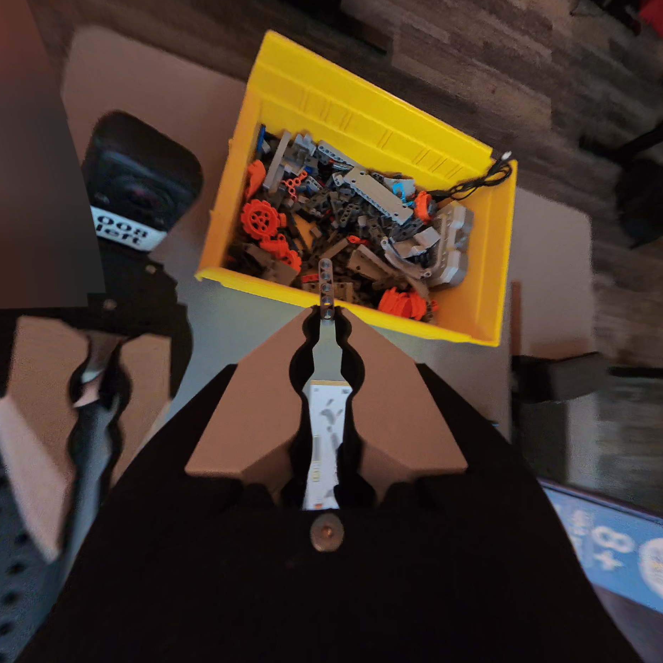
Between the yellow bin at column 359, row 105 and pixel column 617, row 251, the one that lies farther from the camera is pixel column 617, row 251.
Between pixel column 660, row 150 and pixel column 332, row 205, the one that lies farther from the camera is pixel column 660, row 150.
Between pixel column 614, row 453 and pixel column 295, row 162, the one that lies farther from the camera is pixel column 614, row 453.
